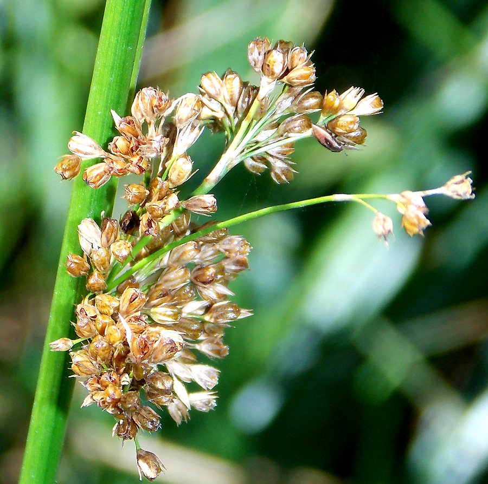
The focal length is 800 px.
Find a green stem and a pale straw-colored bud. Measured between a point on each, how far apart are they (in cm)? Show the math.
Green stem: at (245, 219), depth ~ 5.4 cm
Pale straw-colored bud: at (233, 86), depth ~ 5.7 cm
Offset across the image ~ 1.0 cm
Depth offset = 5.7 - 5.4 = 0.3 cm
Total distance = sqrt(offset across the image**2 + depth offset**2) = sqrt(1.0**2 + 0.3**2) = 1.0 cm
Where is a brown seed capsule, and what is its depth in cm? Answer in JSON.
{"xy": [84, 146], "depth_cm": 5.4}
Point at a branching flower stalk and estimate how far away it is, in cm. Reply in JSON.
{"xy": [184, 253], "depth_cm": 5.8}
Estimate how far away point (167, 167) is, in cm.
5.6
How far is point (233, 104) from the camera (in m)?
0.06
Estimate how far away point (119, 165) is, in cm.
5.3
